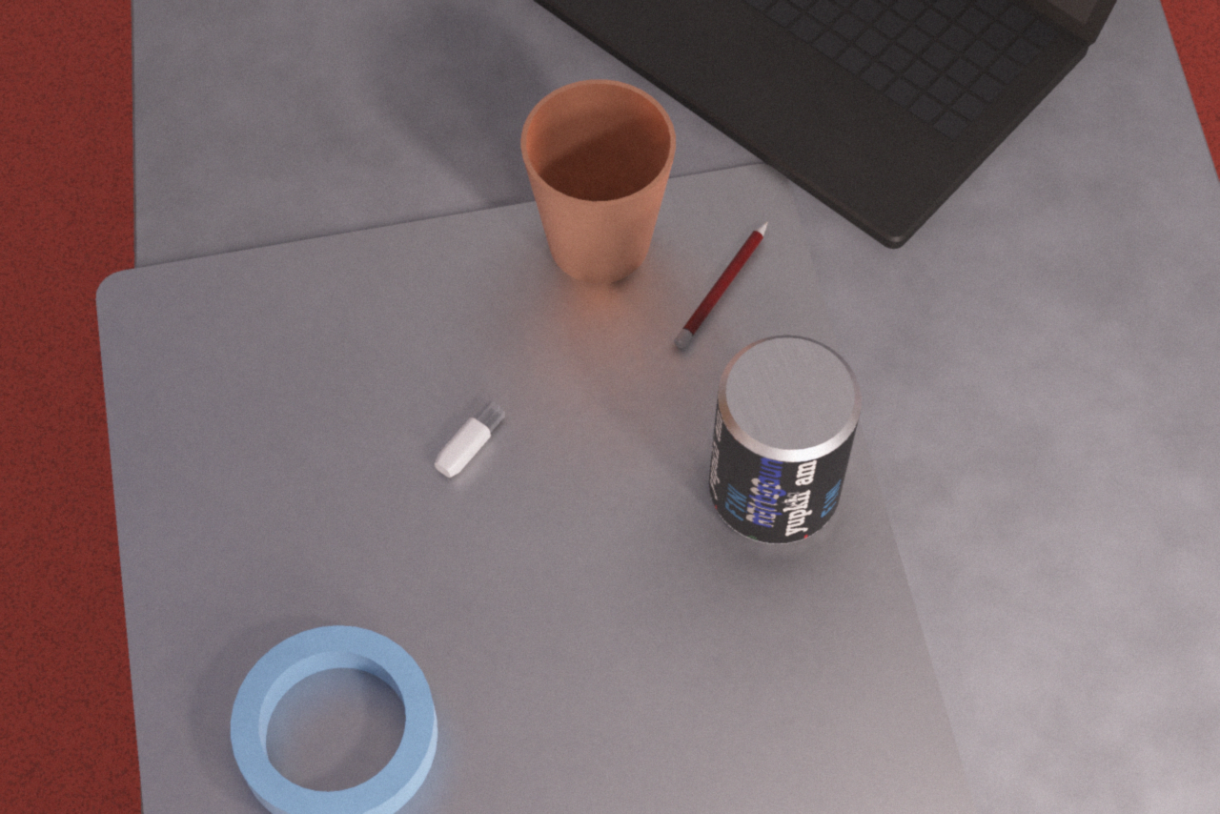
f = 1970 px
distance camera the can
About 39.3in

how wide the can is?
About 2.8in

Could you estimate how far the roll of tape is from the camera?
About 40.9in

